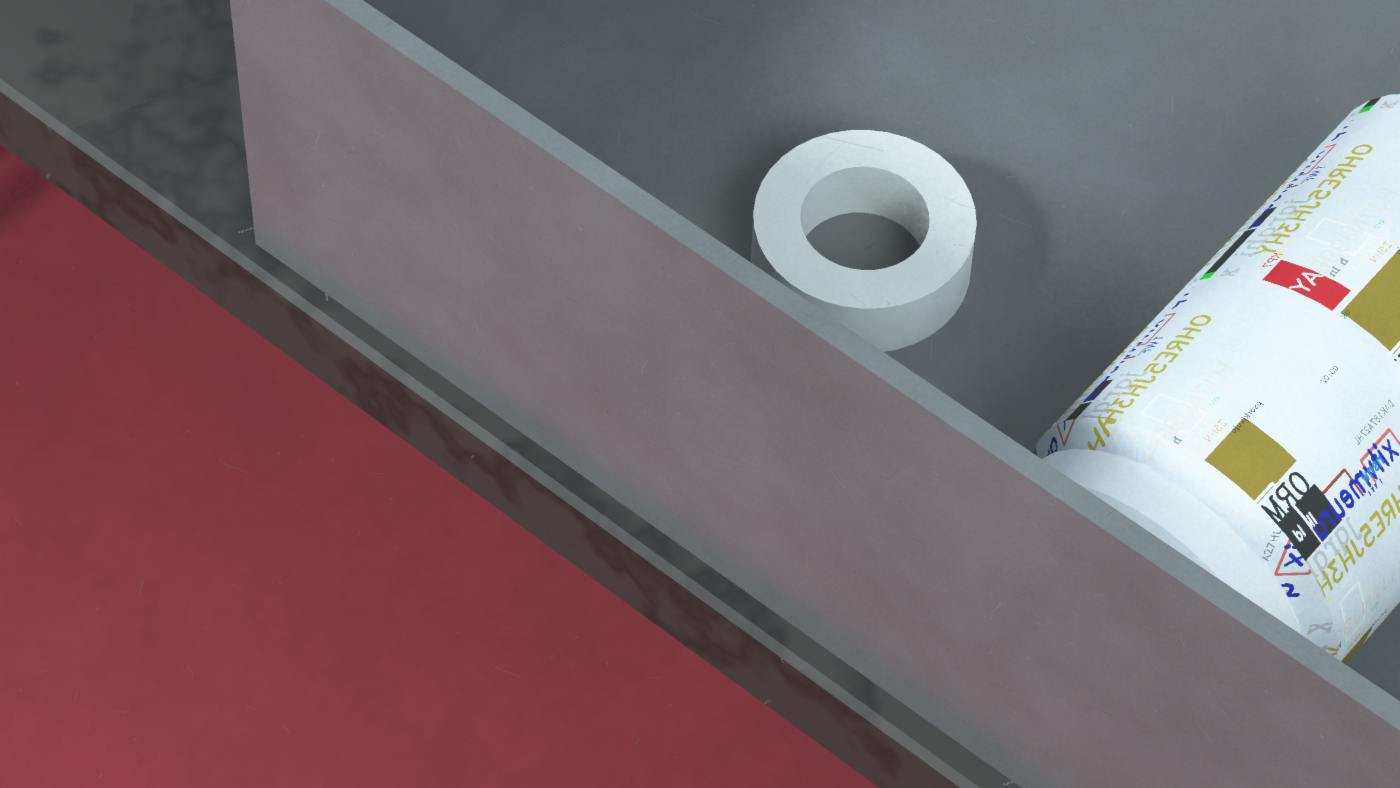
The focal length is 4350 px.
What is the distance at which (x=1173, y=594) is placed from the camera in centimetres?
90.6

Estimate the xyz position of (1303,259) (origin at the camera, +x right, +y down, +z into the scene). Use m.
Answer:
(0.138, -0.031, 0.991)

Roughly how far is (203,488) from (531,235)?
1.084 m

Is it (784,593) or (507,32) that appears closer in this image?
(784,593)

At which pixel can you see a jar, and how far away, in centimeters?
(1273, 400), 96.5 centimeters

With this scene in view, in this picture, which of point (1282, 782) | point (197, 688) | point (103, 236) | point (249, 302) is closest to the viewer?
point (1282, 782)

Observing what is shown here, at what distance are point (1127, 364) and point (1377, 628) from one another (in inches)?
3.91

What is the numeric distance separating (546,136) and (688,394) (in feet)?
0.233

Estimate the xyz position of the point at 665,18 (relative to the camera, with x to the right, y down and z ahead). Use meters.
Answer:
(-0.009, -0.098, 1.134)

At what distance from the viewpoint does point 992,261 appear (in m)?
1.091

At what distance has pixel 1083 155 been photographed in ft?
3.646

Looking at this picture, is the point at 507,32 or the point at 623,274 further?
the point at 507,32

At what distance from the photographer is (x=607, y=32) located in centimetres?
113.1

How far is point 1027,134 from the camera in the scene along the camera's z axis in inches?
43.88

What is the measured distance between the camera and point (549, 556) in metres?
2.038

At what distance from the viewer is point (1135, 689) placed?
943 millimetres

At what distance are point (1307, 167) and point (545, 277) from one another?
18.3 cm

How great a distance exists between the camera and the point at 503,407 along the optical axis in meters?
1.060
